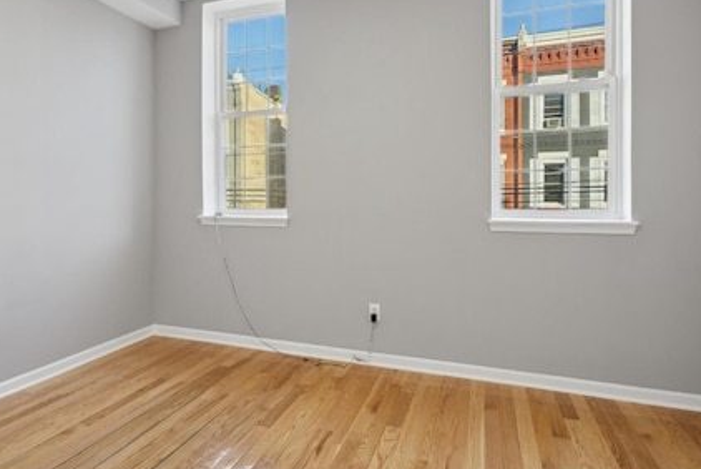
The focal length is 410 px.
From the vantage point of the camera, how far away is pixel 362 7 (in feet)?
8.71

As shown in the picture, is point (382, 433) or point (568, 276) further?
point (568, 276)

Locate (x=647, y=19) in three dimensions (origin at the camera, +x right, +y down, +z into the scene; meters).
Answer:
(1.62, -1.19, 2.15)

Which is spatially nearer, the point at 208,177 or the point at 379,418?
the point at 379,418

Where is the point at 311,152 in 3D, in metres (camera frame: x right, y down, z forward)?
(-0.28, -0.61, 2.87)

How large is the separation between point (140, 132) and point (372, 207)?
2.00m

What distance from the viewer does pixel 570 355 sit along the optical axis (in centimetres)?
245

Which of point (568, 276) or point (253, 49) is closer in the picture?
point (568, 276)

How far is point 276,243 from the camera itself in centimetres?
304

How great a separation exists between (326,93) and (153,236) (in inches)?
74.4

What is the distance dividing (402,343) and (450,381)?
1.21 ft

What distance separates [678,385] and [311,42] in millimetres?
3027

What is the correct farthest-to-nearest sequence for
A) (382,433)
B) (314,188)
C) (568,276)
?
(314,188), (568,276), (382,433)

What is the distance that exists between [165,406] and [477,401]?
1.71 m

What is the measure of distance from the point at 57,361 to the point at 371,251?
7.05 feet

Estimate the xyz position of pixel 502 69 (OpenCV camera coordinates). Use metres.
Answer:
(0.98, -1.08, 2.56)

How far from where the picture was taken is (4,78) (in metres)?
2.23

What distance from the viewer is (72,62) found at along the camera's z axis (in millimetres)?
2612

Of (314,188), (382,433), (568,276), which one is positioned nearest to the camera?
(382,433)

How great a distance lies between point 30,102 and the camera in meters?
2.39

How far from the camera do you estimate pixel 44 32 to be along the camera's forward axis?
2.43m

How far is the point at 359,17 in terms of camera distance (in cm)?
267

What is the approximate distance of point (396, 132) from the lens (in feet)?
8.73
